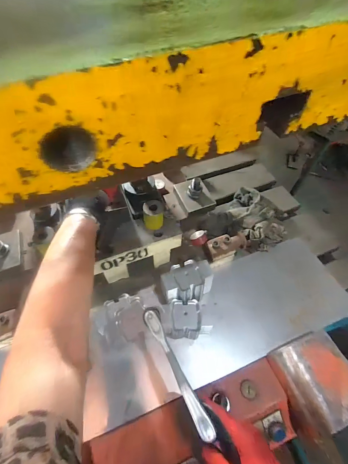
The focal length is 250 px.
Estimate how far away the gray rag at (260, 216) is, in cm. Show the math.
Edges: (242, 188), (266, 249)
Physical span ≈ 17.8 cm
Span in the image = √((266 − 242)² + (249 − 188)²) = 66 px
Distance from the camera = focal length × physical span / span in the image = 250 × 17.8 / 66 = 67.4 cm
